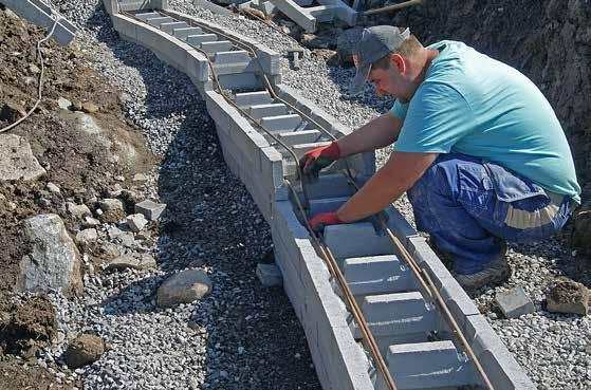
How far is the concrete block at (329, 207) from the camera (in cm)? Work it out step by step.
Endpoints: (308, 202), (348, 198)
Physical size ≈ 27.8 cm
Size in pixels = sqrt((348 - 308)^2 + (202 - 198)^2) = 40 px
Focal length ≈ 800 px
Distance = focal length * physical size / size in pixels = 800 * 27.8 / 40 = 556.0 cm
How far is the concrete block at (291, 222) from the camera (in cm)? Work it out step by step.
Endpoints: (275, 201), (298, 239)
Physical size ≈ 28.8 cm
Size in pixels = sqrt((298 - 275)^2 + (239 - 201)^2) = 44 px
Distance = focal length * physical size / size in pixels = 800 * 28.8 / 44 = 523.6 cm
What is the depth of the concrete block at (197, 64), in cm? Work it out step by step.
Endpoints: (195, 49), (197, 80)
Physical size ≈ 30.2 cm
Size in pixels = sqrt((197 - 195)^2 + (80 - 49)^2) = 31 px
Distance = focal length * physical size / size in pixels = 800 * 30.2 / 31 = 779.4 cm
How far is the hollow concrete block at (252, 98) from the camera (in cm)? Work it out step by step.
Endpoints: (234, 100), (270, 97)
Physical size ≈ 33.8 cm
Size in pixels = sqrt((270 - 234)^2 + (100 - 97)^2) = 36 px
Distance = focal length * physical size / size in pixels = 800 * 33.8 / 36 = 751.1 cm
